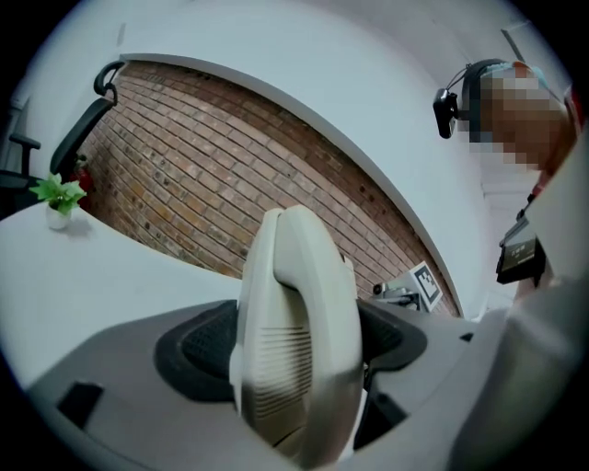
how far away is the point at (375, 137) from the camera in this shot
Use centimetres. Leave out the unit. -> 48.9
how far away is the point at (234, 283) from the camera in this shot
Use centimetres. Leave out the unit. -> 41.1
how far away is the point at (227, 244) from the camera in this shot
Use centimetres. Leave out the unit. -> 57.5
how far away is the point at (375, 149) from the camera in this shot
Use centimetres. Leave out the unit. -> 49.7
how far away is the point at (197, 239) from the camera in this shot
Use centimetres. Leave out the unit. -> 54.7
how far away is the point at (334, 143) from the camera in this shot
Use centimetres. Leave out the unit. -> 55.2
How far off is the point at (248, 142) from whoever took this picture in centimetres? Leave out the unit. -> 53.8
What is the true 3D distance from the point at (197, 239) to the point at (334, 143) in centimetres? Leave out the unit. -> 75.5
